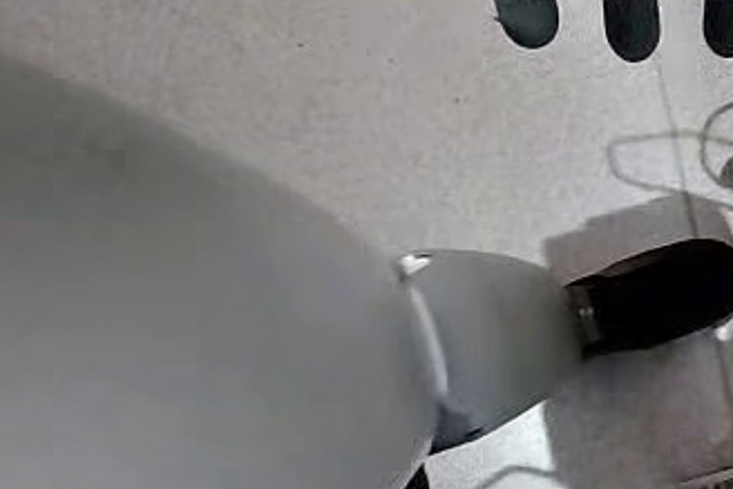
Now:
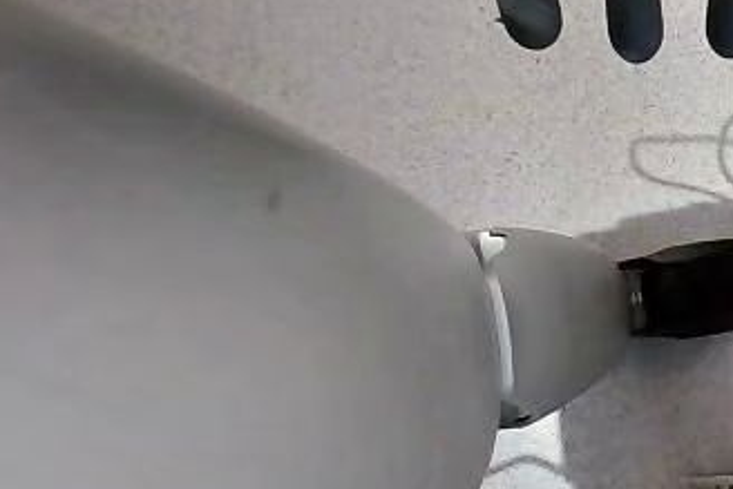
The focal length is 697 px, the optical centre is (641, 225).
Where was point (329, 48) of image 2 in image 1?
[243, 122]
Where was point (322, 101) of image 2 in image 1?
[245, 177]
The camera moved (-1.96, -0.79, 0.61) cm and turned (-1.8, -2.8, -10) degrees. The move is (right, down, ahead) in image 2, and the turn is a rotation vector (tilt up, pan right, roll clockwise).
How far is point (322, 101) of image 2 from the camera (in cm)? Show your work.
Same point in image 1: (245, 177)
Lens distortion: small
With the camera's turn undone = (245, 177) rotated by (1.8, 2.8, 10) degrees = (303, 93)
Shift in x = 303 − 322 = -19 px
Pixels from centre = 303 − 641 = -338 px
Depth = (focal length × move right − pixels from centre × move ahead) / shift = (697 × (-1.96) − (-338) × 0.61) / (-19) = (-1366.12 − (-206.18)) / (-19) = -1159.94 / (-19) = 61.0 cm
